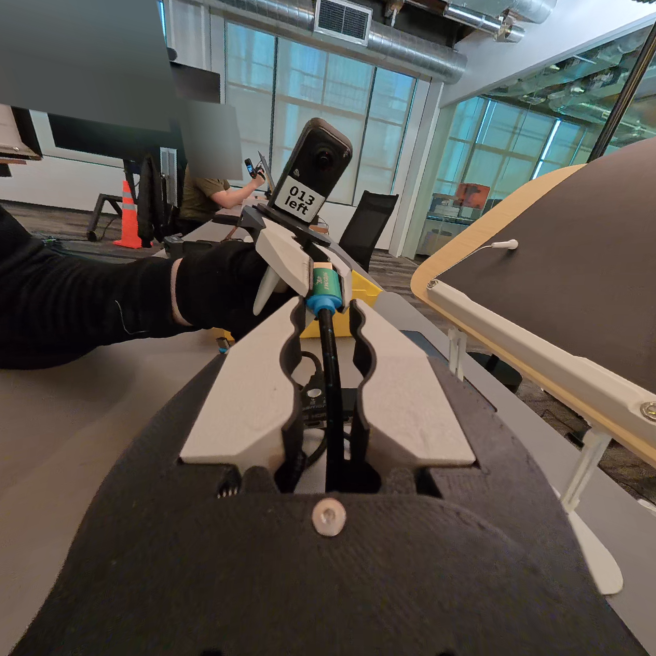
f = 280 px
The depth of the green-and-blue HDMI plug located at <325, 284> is 147 millimeters.
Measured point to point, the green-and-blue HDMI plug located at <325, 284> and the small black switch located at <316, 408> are 213 millimeters apart.
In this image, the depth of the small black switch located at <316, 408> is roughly 324 millimeters.
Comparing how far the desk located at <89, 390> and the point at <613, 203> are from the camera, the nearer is the point at <613, 203>.
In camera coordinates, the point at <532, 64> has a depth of 2878 millimeters.
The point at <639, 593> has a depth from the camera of 221 millimeters.
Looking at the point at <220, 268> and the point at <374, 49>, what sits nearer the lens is the point at <220, 268>.
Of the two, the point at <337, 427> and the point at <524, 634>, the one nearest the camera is the point at <524, 634>.
